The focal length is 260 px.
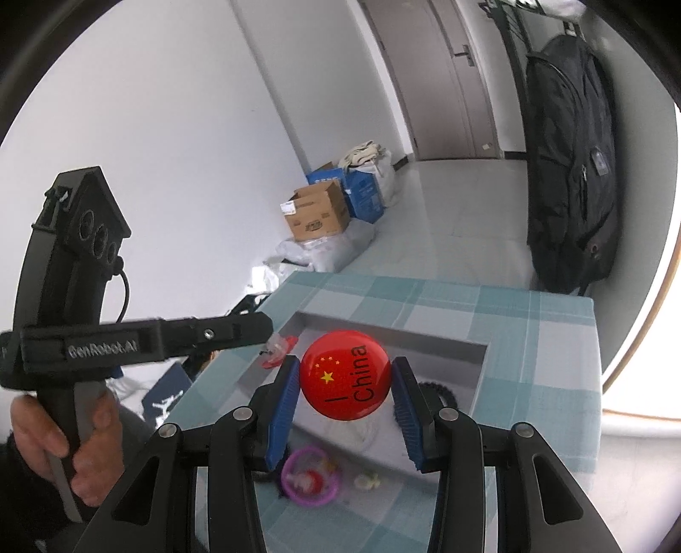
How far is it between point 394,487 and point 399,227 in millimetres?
1315

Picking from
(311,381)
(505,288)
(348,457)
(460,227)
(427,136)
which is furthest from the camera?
(427,136)

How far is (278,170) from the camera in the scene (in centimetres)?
119.9

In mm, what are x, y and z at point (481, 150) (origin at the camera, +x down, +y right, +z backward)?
(-1304, 1204, -1871)

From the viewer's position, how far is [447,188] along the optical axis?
1585mm

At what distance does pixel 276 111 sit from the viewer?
1086 millimetres

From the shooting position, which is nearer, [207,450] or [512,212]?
[207,450]

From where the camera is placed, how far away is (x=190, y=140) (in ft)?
2.653

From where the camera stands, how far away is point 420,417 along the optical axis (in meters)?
0.076

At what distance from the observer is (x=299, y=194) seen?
1.236m

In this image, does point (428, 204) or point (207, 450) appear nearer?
point (207, 450)

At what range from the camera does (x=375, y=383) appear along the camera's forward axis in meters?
0.113

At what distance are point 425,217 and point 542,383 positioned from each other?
131.4cm

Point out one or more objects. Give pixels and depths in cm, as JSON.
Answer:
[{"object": "red round badge", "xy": [344, 374], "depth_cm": 11.4}]

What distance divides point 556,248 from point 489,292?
0.707 feet

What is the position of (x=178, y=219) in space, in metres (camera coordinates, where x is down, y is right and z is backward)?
(-0.305, -0.679, -0.868)

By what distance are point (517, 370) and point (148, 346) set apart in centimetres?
25.5

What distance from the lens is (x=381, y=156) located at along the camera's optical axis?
4.616 feet
